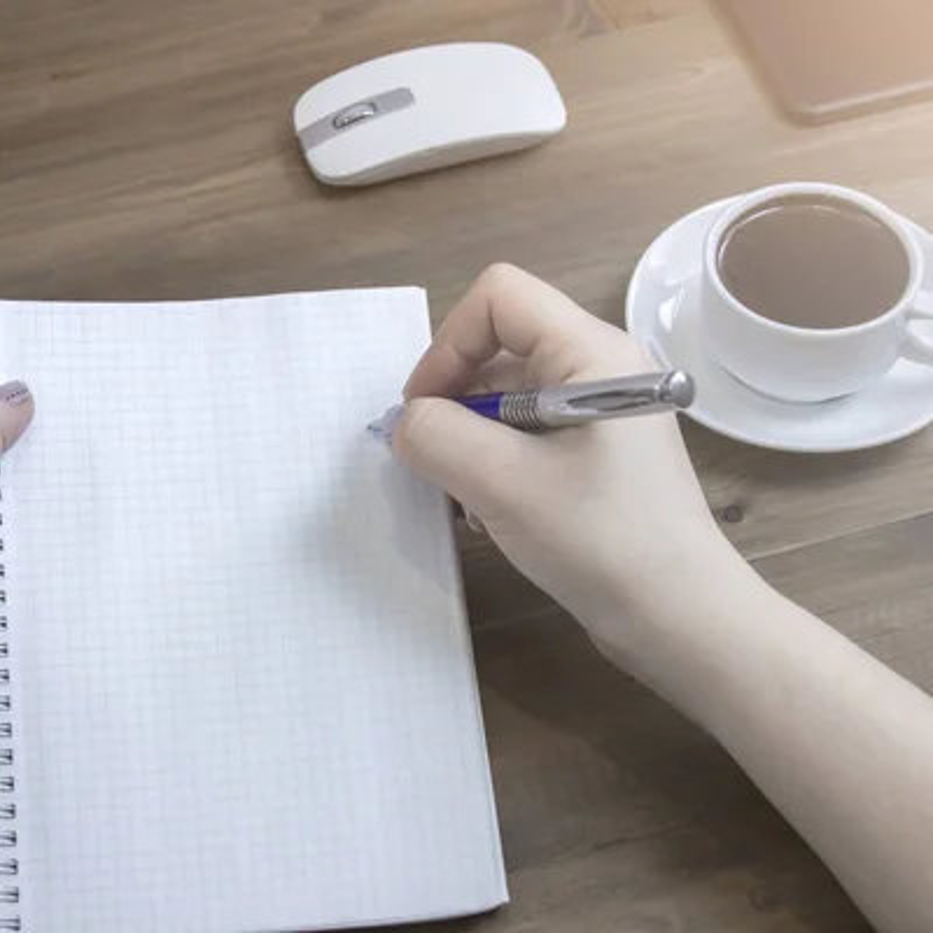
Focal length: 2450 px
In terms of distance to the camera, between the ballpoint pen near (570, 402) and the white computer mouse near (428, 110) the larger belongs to the white computer mouse.
